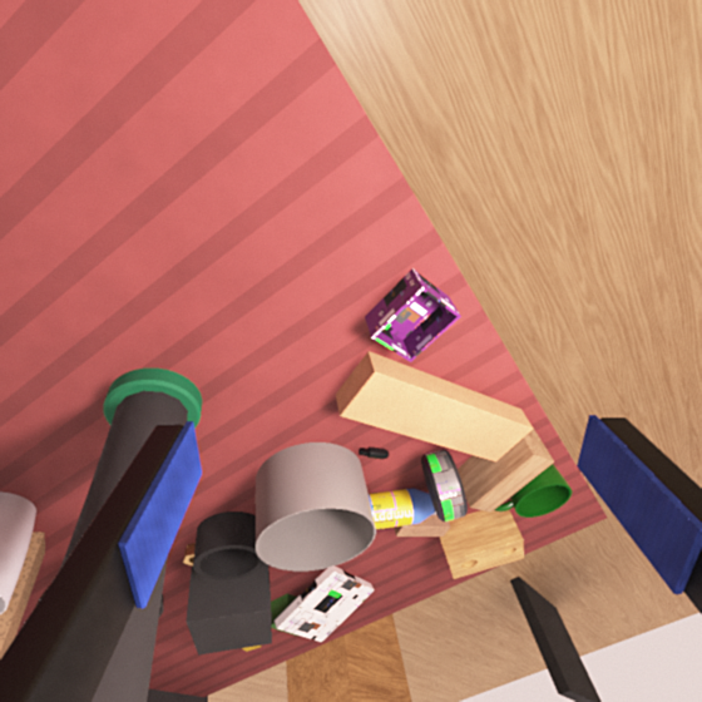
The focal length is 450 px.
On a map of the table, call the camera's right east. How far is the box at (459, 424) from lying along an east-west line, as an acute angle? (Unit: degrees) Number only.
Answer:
32
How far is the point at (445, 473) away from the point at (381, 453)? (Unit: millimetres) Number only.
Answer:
81
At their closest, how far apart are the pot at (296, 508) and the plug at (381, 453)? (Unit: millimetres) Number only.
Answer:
8
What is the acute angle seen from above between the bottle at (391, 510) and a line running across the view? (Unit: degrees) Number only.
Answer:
3
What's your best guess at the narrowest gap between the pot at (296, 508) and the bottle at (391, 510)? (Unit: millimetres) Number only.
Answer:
6
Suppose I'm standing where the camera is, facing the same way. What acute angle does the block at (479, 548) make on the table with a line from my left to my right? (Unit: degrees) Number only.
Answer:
16
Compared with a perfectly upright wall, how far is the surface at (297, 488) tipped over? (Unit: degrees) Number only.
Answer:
0
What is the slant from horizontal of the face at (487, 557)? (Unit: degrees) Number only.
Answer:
1
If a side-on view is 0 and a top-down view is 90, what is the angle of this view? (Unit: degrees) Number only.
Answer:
49
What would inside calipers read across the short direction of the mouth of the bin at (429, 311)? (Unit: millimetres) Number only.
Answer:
49
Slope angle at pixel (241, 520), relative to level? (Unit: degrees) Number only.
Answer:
90
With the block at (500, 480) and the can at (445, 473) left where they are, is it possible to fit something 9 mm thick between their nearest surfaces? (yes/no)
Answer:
yes
